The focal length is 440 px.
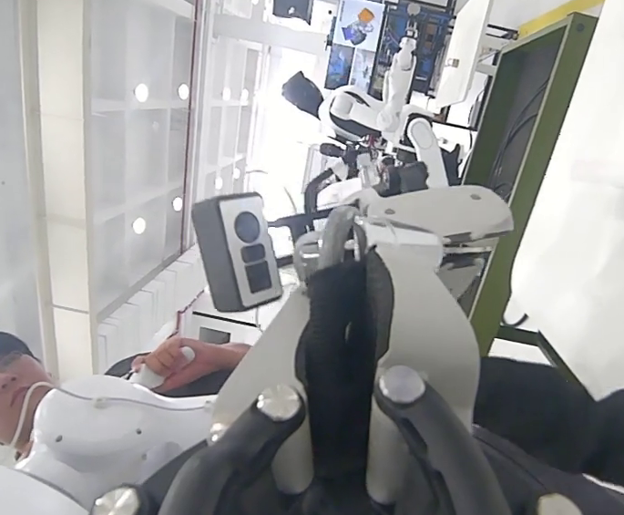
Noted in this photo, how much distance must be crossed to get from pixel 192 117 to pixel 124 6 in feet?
4.793

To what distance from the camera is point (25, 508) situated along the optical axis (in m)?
0.296

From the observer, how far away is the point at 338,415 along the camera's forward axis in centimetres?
10.1

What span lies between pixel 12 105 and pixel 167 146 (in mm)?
1781

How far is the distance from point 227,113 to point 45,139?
2.376m

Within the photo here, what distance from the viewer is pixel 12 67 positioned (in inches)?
148.29

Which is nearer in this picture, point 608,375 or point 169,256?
point 608,375

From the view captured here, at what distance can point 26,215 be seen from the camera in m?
4.168

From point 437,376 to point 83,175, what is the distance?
180.75 inches

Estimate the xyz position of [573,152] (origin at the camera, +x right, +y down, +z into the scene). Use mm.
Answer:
(305, -122, 494)

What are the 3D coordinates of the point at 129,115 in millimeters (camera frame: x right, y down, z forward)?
(-1900, -1483, 4769)

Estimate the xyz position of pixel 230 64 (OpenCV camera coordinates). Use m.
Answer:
(-1.020, -2.432, 5.735)

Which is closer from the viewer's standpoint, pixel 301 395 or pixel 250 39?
pixel 301 395

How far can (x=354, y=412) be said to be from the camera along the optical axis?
0.101 metres

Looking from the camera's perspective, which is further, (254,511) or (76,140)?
(76,140)

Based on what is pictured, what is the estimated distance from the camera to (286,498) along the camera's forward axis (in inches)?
3.26

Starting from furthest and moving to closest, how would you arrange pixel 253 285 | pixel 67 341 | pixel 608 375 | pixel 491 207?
pixel 67 341 > pixel 608 375 > pixel 253 285 > pixel 491 207

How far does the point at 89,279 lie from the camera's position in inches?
172.60

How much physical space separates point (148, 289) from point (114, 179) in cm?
135.5

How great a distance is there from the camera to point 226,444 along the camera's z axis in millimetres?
78

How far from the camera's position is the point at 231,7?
562.2 centimetres

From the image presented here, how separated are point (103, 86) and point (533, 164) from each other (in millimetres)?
4658

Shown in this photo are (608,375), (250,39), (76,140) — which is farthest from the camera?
(250,39)
